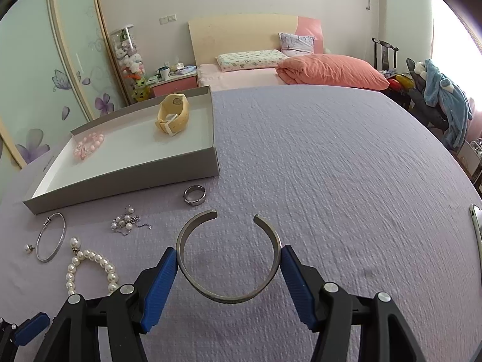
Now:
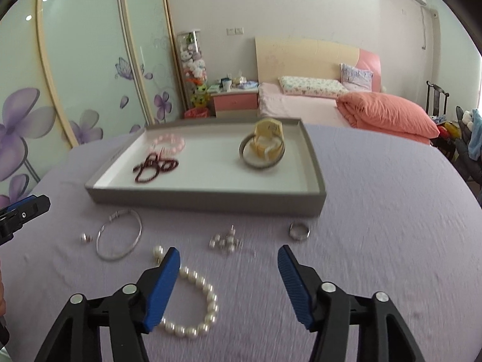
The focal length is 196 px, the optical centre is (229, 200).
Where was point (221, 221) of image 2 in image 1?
[125, 201]
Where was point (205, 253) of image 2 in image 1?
[110, 235]
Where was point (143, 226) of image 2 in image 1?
[67, 223]
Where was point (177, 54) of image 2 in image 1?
[113, 54]
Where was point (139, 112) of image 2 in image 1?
[82, 119]
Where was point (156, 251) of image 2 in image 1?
[72, 243]
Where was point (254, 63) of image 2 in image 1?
[190, 47]
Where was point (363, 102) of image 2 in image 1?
[302, 64]
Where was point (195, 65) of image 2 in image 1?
[131, 61]
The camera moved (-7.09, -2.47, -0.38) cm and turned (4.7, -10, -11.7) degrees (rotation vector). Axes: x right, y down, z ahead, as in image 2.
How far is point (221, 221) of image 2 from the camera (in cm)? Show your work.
Match in image 1: (125, 201)
Lens distortion: too large to triangulate
Depth by eye ≈ 21.2 cm
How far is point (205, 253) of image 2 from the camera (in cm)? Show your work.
Match in image 1: (110, 235)
Lens distortion: too large to triangulate
Depth by eye ≈ 18.5 cm
